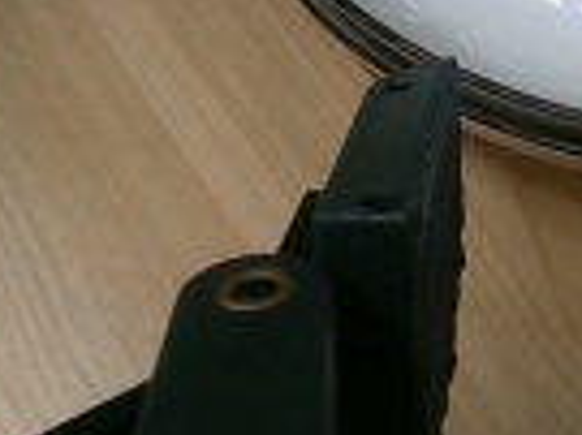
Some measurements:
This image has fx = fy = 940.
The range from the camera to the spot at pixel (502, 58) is 164mm.
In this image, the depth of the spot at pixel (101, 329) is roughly 175mm.
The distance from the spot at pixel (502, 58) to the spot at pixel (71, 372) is 91mm.
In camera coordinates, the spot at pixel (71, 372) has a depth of 172mm.
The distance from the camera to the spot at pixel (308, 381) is 64mm.
